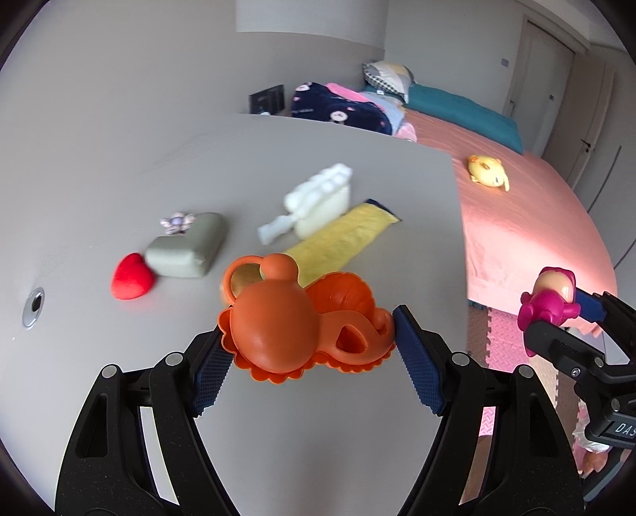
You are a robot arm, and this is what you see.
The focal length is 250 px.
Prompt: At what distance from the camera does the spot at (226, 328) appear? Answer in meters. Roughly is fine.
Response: ~0.09 meters

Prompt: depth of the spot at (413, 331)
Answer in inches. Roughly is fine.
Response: ~4 inches

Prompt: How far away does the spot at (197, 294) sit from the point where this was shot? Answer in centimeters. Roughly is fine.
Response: ~19 centimeters

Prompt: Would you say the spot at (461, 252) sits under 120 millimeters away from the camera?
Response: nope

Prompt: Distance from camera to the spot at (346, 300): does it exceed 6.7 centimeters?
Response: yep

